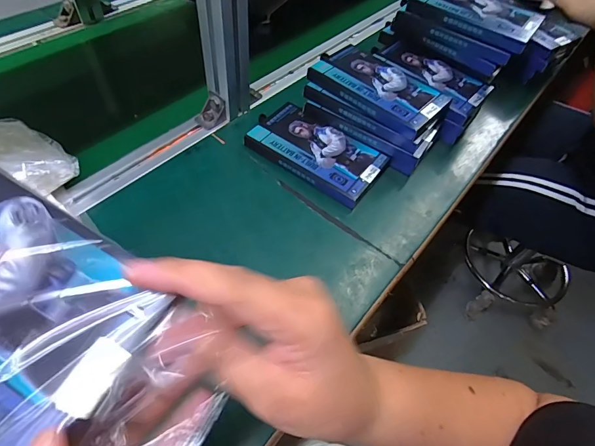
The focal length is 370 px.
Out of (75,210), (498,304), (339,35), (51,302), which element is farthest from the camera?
(498,304)

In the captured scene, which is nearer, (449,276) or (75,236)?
(75,236)

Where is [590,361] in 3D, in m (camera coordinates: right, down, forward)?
(1.086, 0.512, 1.365)

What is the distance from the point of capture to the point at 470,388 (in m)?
0.252

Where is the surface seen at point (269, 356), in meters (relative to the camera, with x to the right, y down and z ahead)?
(-0.013, 0.062, 0.170)

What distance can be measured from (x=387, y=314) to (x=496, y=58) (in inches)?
19.86

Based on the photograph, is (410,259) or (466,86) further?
(466,86)

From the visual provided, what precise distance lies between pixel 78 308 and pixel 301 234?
0.266m

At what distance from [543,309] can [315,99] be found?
1046 mm

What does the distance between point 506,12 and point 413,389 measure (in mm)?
525

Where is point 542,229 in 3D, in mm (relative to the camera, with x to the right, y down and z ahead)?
(552, 14, 829)

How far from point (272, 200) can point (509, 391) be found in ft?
0.938

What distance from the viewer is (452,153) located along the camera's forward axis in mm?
516

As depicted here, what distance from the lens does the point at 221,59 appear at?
434 millimetres

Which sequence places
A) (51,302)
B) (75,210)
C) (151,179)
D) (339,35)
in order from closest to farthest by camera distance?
1. (51,302)
2. (75,210)
3. (151,179)
4. (339,35)

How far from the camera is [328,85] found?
0.469 m

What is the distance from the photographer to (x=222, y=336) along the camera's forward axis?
16.7 centimetres

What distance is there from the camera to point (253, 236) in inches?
15.68

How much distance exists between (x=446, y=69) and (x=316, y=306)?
49.0 cm

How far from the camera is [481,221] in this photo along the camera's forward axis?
0.940 metres

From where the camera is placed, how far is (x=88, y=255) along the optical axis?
166 millimetres

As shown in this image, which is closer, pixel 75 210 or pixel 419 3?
pixel 75 210

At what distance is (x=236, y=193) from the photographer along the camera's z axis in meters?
0.431
